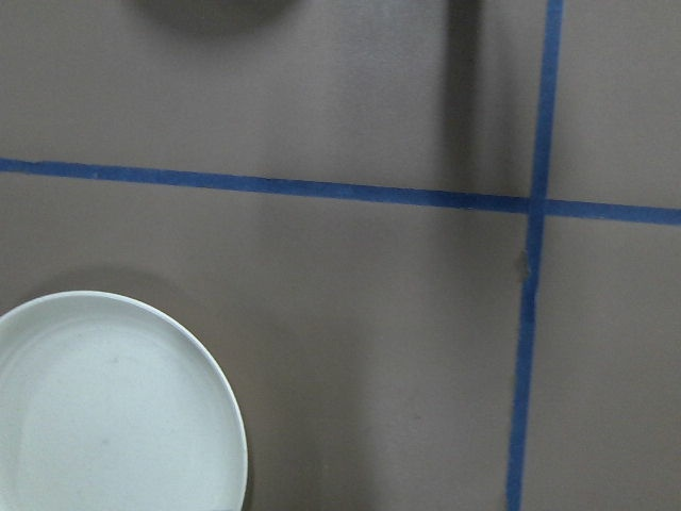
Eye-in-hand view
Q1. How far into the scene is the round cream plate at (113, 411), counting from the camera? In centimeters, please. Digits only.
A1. 32.5

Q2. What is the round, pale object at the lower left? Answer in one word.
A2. Plate

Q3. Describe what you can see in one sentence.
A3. A round white plate sits at the lower left of a grey-brown surface marked with crossing strips of blue tape, with dark, blurry shapes along the top edge.

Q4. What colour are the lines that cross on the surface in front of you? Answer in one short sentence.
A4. The lines are blue.

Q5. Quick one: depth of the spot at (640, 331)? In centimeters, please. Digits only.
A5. 30.7

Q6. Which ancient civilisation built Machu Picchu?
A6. The Inca

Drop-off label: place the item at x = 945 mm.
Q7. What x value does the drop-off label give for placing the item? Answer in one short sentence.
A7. The label gives an x value of 945 mm.

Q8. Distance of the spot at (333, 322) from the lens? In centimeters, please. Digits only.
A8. 32.1

